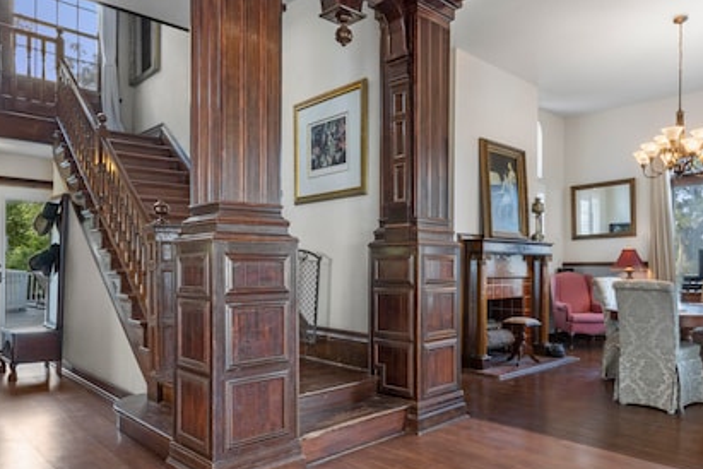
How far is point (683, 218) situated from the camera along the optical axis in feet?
21.1

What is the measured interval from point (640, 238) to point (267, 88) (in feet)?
19.6

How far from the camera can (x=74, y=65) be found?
7.45m

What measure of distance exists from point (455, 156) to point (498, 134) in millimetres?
837

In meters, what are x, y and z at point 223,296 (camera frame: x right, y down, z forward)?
(-0.58, 0.30, 2.48)

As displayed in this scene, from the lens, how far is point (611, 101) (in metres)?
6.91

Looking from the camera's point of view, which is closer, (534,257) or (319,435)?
(319,435)

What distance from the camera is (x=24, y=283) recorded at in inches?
299

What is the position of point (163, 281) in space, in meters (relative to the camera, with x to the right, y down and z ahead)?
(-1.19, 0.32, 3.49)

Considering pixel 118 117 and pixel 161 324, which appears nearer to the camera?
pixel 161 324

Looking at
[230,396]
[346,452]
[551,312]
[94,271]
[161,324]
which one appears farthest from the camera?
[551,312]

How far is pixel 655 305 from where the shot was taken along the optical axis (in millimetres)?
3482

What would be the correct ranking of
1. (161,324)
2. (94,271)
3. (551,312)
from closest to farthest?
(161,324)
(94,271)
(551,312)

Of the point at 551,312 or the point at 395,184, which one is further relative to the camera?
the point at 551,312

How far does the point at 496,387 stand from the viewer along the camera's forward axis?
4.36 m

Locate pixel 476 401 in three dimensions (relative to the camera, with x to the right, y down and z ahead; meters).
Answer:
(1.00, 1.34, 3.92)

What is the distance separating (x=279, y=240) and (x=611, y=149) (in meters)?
6.23

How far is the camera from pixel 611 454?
8.75 feet

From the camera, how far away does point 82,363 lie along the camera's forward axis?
5.37m

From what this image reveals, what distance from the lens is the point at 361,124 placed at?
4394 millimetres

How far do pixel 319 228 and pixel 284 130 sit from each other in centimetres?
112

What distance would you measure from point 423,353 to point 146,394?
2.03m

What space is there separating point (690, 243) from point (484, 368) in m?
3.66
